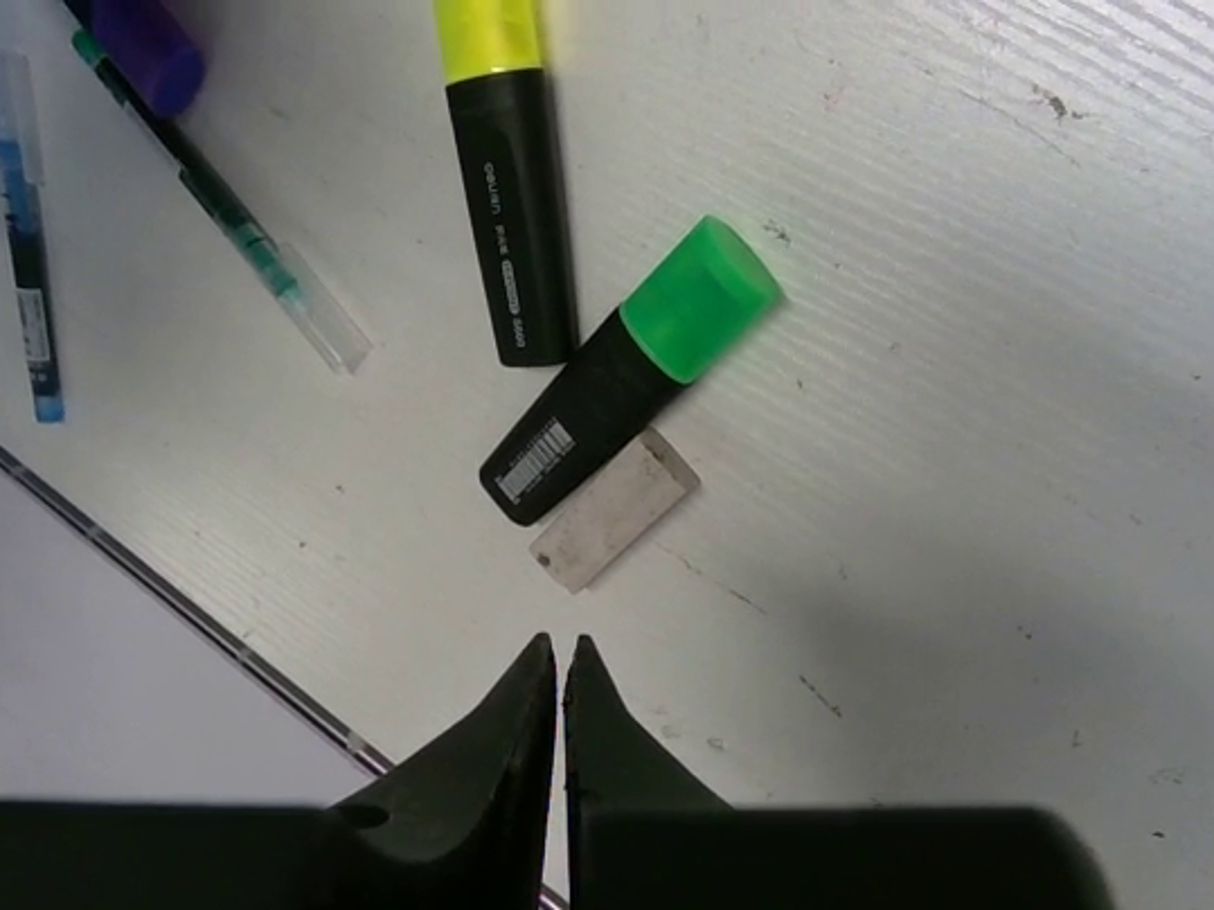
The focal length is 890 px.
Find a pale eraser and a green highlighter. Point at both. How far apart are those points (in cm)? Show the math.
Pale eraser: at (640, 485), depth: about 24.4 cm
Green highlighter: at (712, 291), depth: about 20.9 cm
Offset across the image: about 4.6 cm
Depth offset = 24.4 - 20.9 = 3.5 cm
Total distance = sqrt(offset across the image^2 + depth offset^2) = sqrt(4.6^2 + 3.5^2) = 5.8 cm
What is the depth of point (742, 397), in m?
0.231
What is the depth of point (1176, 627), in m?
0.201
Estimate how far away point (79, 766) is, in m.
0.488
